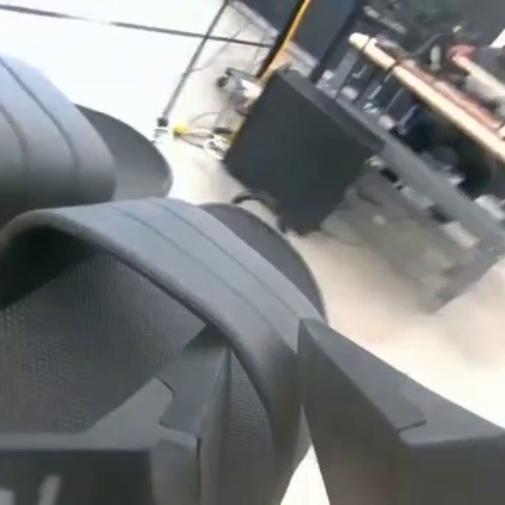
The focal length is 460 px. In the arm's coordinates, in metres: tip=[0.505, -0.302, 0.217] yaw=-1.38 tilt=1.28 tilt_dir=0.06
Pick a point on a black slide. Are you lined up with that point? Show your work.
Black slide: at (115, 355)
Where the gripper would land if it went straight down: (271, 332)
Gap right in the image: about -0.029 m
Gap up in the image: about 0.026 m (measured parallel to the ground, though from here the point appears below the landing spot)
Image right, in the arm's axes = (cos(yaw), sin(yaw)) = (cos(-1.38), sin(-1.38)) = (0.190, -0.982)
Image up, in the arm's axes = (-sin(yaw), cos(yaw)) = (0.982, 0.190)
Move = gap right * image right + gap up * image up = -0.029 * (0.190, -0.982) + 0.026 * (0.982, 0.190) = (0.020, 0.033) m
New position = tip + move = (0.505, -0.302) + (0.020, 0.033) = (0.525, -0.269) m
Length of the move = sqrt(0.020^2 + 0.033^2) = 0.039 m
Lined up (within 0.02 m)? 0.039 >= 0.02, so no
